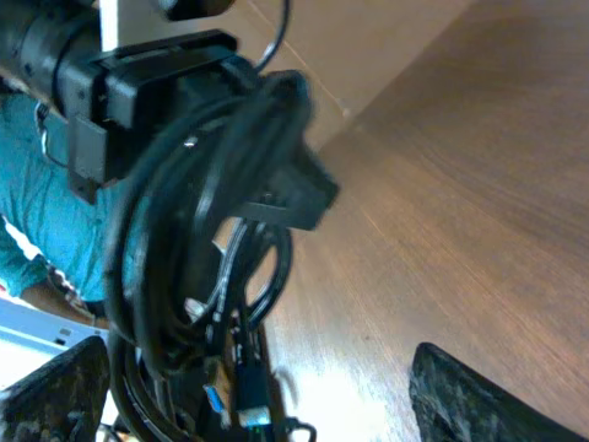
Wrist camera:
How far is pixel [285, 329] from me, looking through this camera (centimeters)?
53.3
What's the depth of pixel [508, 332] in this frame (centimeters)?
32.5
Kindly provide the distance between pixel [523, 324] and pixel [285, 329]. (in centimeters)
29.1
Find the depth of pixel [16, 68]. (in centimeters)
17.6
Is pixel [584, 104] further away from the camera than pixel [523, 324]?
yes
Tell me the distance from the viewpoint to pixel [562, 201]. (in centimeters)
36.8
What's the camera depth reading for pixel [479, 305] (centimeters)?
35.8
